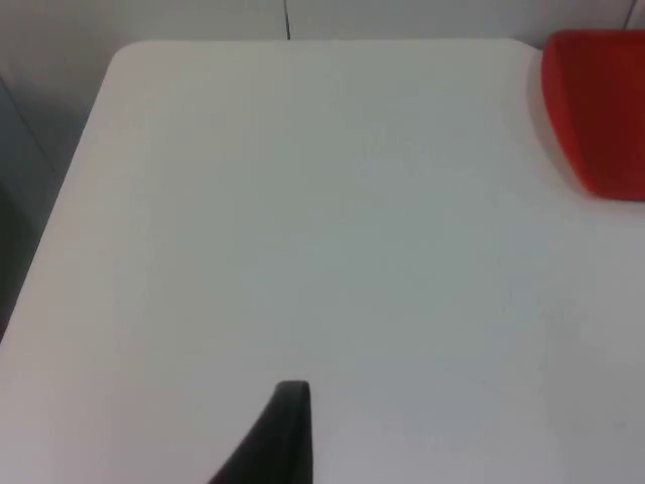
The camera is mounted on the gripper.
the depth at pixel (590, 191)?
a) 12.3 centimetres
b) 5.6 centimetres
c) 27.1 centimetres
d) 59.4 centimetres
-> d
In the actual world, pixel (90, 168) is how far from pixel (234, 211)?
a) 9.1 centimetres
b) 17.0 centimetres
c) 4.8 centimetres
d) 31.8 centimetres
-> b
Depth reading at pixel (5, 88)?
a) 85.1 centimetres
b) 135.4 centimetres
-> a
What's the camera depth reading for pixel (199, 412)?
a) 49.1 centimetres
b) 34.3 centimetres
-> a
